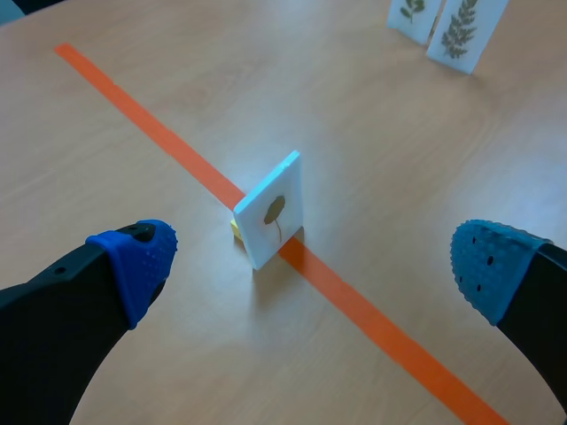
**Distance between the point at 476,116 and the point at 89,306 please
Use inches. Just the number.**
14.9

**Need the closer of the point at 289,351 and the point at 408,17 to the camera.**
point at 289,351

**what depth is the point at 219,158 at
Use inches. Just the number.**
12.7

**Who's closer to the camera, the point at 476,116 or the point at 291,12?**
point at 476,116

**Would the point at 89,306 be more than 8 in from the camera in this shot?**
No.

